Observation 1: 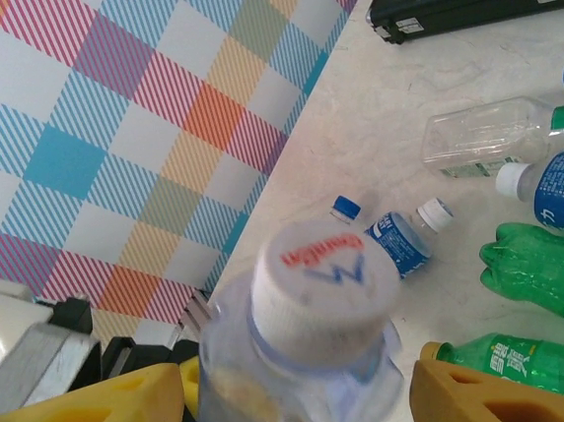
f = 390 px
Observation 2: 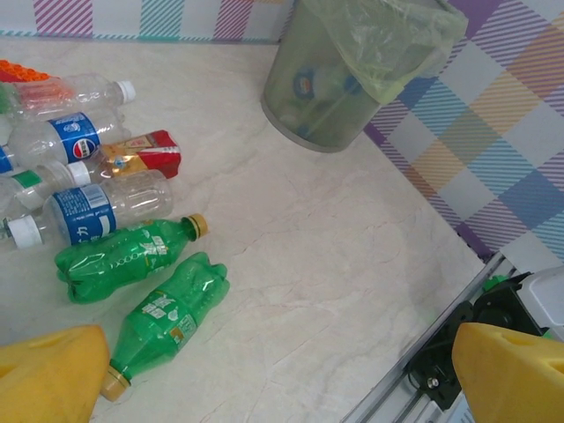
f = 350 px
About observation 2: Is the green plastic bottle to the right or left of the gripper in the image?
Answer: Left
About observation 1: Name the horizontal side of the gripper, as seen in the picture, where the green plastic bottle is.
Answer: Right
